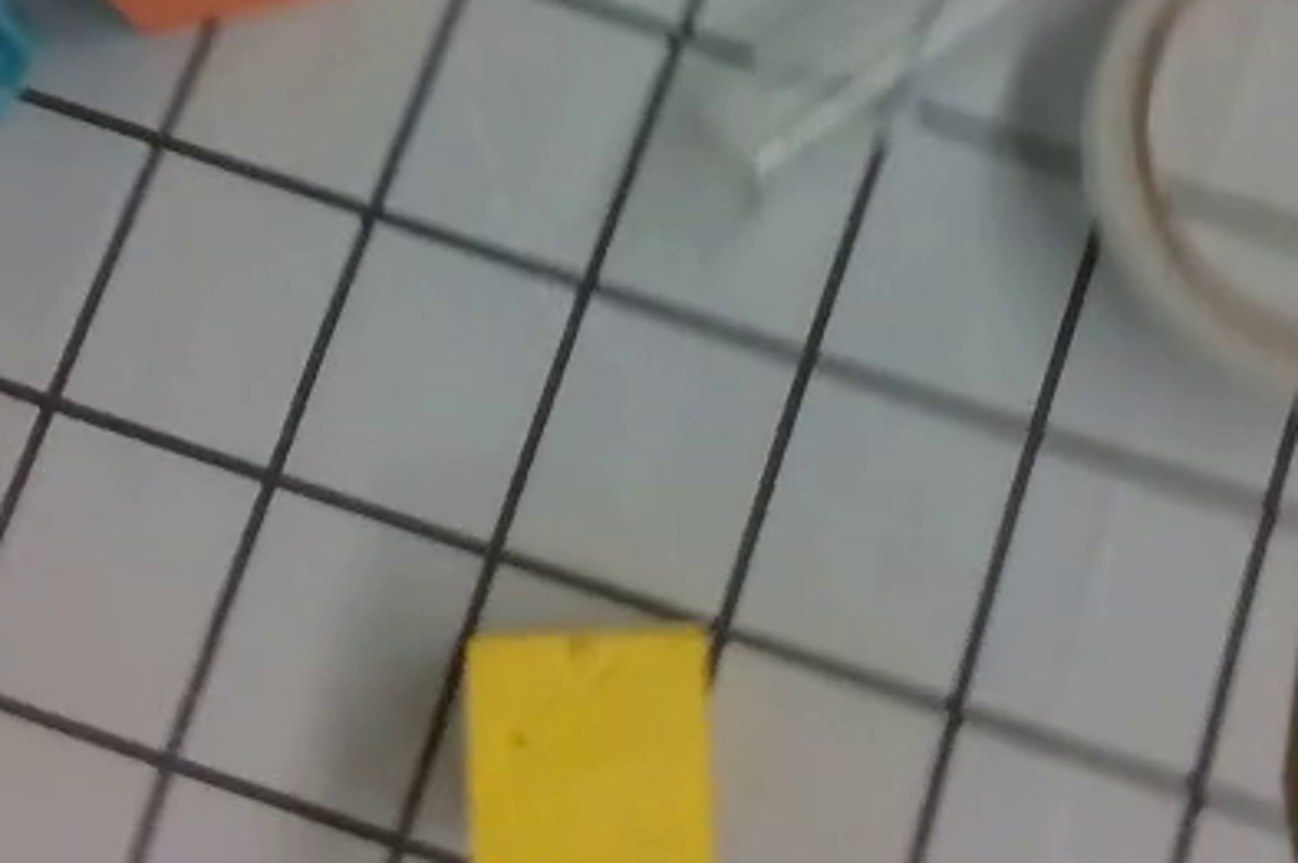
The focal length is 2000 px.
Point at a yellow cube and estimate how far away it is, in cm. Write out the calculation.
Position in the image: (588, 719)
Edges: (470, 759), (710, 751)
Size in pixels = sqrt((710 - 470)^2 + (759 - 751)^2) = 240 px
Actual size ≈ 3.5 cm
Depth = focal length * actual size / size in pixels = 2000 * 3.5 / 240 = 29.2 cm
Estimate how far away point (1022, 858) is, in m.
0.320
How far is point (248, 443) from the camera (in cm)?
33.9
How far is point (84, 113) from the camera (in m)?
0.354
